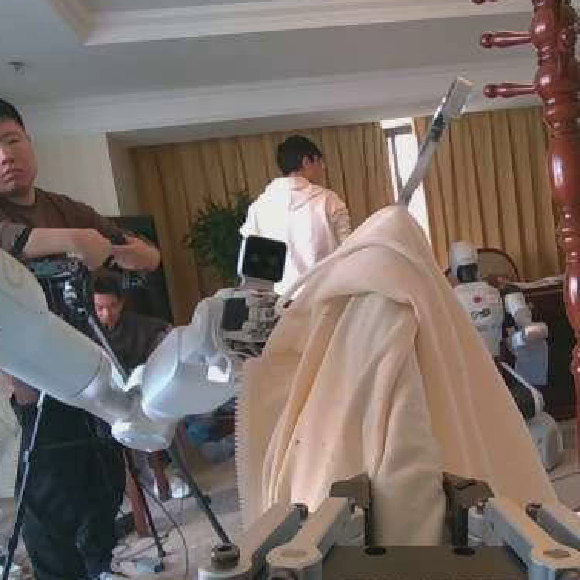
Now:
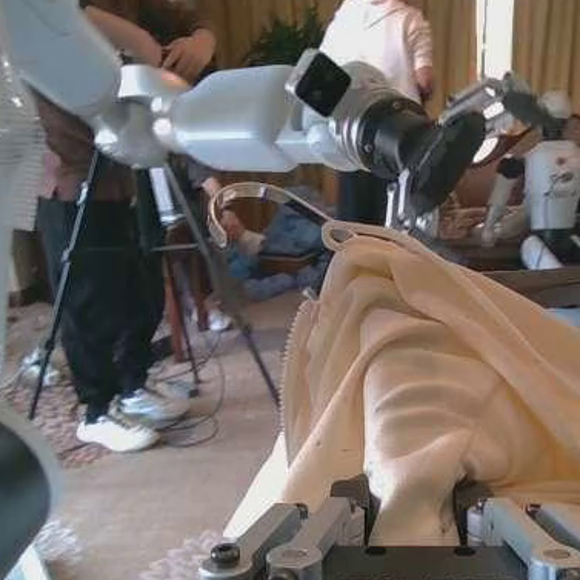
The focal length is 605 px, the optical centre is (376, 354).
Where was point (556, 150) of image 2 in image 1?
[471, 290]
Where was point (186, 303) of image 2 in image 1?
[147, 477]
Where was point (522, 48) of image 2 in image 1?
[434, 200]
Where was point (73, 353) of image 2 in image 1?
[34, 546]
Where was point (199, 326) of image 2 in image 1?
[161, 497]
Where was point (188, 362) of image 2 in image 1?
[151, 536]
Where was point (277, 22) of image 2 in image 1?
[213, 205]
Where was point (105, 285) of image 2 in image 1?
[65, 477]
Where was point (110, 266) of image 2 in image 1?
[69, 459]
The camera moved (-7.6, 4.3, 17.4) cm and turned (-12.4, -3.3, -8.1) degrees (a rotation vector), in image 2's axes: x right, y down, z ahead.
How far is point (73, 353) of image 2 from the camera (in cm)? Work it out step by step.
Same point in image 1: (34, 546)
Lens distortion: small
Corrected for the turn = (34, 546) rotated by (12.4, 3.3, 8.1) degrees = (76, 362)
Disparity in y = 362 - 353 = 9 px, too small to triangulate
Depth: about 187.0 cm
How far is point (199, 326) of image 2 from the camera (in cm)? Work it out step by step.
Same point in image 1: (161, 497)
Lens distortion: small
Corrected for the turn = (161, 497) rotated by (12.4, 3.3, 8.1) degrees = (196, 335)
Disparity in y = 335 - 326 = 9 px, too small to triangulate
Depth: about 311.4 cm
